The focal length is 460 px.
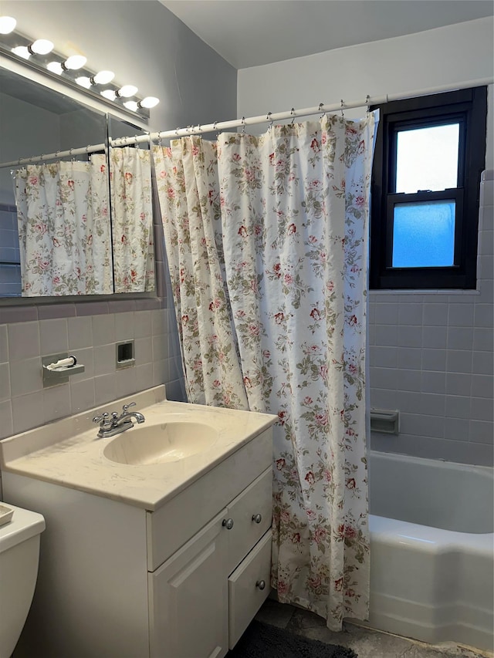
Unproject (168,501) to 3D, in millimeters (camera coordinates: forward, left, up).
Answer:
(1137, 194, -427)

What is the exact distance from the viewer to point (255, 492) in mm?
1601

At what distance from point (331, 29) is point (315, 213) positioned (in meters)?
1.18

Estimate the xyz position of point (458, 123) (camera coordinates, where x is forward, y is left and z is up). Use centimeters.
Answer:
(233, -108, 104)

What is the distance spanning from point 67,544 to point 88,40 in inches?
64.3

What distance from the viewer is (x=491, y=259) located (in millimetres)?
2219

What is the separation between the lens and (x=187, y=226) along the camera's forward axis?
182cm

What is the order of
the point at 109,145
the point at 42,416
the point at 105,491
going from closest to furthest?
the point at 105,491 → the point at 42,416 → the point at 109,145

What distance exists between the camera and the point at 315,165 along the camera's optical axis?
158cm

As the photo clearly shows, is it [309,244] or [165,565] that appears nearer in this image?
[165,565]

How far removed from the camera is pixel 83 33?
1582 mm

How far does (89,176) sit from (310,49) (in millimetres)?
1482

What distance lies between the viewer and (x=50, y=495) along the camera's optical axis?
48.6 inches

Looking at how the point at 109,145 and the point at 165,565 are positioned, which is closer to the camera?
the point at 165,565

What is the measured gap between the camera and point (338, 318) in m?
1.58

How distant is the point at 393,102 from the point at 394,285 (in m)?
0.95

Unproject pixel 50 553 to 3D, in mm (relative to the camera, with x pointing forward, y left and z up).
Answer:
(1277, 547, -626)

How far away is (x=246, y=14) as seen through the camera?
2031 mm

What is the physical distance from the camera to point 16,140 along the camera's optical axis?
1337 mm

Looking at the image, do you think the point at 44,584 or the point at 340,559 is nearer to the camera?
the point at 44,584

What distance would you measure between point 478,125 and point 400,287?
857 mm

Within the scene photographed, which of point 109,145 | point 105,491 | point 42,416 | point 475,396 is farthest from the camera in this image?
point 475,396

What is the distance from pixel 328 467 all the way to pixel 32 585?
1.00 metres
